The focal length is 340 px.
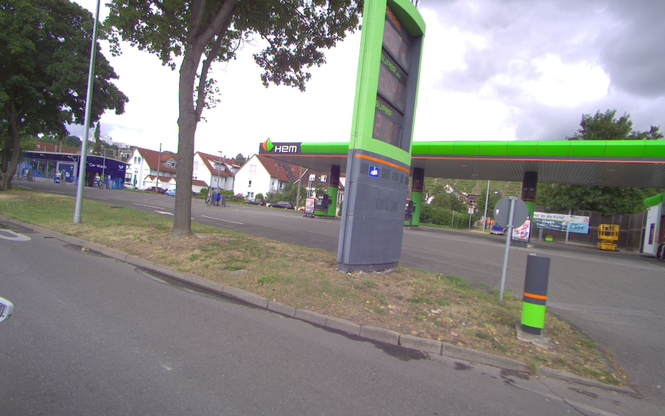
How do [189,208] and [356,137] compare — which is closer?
[356,137]

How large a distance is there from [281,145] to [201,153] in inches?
2319

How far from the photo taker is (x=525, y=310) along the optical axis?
5794mm

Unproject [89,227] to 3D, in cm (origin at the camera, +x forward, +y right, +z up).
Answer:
(999, -714, -29)

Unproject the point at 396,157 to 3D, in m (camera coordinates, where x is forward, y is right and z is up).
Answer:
(7.12, 1.30, 1.19)

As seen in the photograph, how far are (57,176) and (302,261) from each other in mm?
56038

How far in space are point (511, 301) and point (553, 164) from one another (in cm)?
1573

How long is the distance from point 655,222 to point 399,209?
27722 millimetres

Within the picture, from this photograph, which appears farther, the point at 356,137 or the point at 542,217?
the point at 542,217

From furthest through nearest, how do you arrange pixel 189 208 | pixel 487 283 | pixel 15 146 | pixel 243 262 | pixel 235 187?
pixel 235 187 → pixel 15 146 → pixel 189 208 → pixel 487 283 → pixel 243 262

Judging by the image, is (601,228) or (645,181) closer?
(645,181)

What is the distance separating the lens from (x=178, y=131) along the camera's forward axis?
8617mm

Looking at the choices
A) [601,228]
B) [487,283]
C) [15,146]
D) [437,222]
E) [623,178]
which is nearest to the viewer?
[487,283]

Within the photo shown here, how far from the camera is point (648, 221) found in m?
26.4

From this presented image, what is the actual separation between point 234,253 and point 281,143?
2081 cm

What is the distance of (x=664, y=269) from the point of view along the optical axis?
48.1 ft

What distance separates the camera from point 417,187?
2565 cm

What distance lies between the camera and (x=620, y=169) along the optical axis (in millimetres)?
17844

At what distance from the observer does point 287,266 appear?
6591mm

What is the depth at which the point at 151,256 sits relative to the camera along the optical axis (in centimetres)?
726

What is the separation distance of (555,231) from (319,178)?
31816 millimetres

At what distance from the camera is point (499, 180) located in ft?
89.0

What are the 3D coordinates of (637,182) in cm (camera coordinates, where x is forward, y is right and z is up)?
(2137, 1899, 208)
